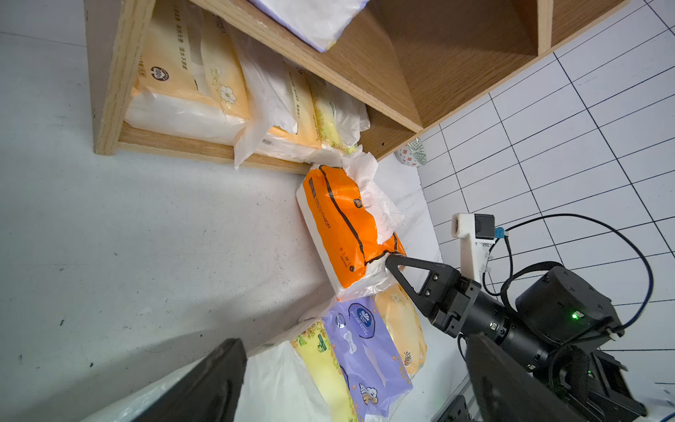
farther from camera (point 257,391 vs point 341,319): Point 341,319
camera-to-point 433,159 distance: 83.7 cm
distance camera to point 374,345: 28.1 cm
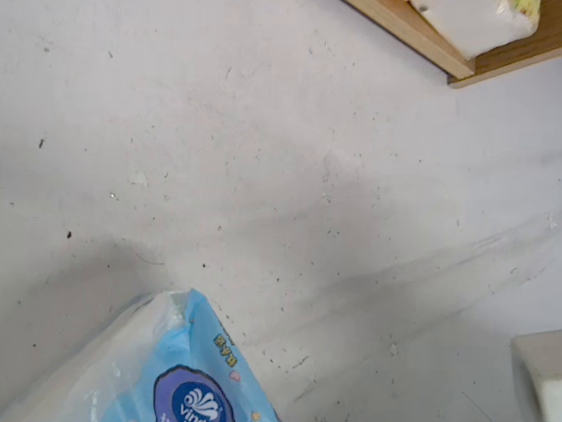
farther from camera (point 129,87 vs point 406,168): Point 406,168
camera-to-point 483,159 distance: 48.0 cm
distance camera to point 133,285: 19.7 cm
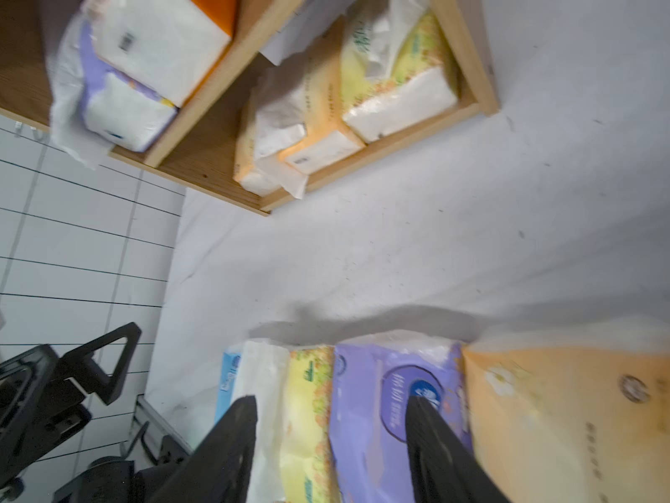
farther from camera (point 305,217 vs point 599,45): Point 305,217
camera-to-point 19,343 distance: 53.0 cm
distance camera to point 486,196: 22.5 cm
